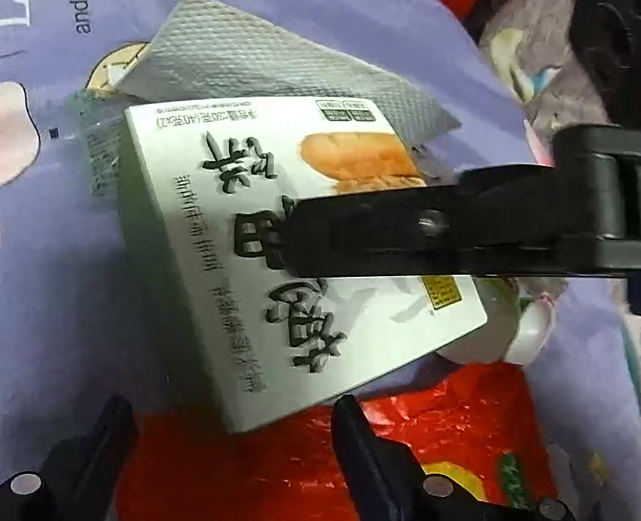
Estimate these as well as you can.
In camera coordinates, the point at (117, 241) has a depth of 16.5 cm.
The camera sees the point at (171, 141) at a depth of 10.6 cm.
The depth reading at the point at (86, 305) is 14.5 cm.
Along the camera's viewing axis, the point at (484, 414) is 18.8 cm out.
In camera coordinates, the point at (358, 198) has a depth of 9.3 cm.
